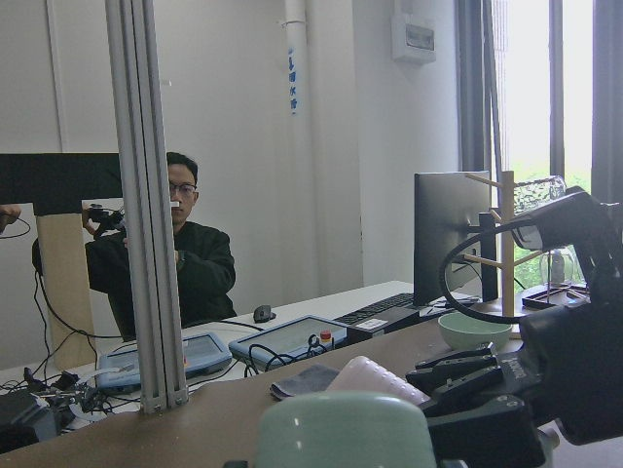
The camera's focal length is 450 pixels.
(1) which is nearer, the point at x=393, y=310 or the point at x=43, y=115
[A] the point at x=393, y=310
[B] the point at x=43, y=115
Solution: A
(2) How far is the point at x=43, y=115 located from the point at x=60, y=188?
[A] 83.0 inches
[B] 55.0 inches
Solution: B
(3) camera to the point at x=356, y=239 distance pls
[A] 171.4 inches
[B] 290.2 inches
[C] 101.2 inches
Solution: C
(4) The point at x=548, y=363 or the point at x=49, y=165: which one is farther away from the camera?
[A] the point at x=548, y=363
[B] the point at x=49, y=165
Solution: B
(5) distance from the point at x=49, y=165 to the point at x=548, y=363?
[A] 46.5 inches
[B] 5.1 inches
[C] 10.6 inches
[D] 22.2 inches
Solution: A
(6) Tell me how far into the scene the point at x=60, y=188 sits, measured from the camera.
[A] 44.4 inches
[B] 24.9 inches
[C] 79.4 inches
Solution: A
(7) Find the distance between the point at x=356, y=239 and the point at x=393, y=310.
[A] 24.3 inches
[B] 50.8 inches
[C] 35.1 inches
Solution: B
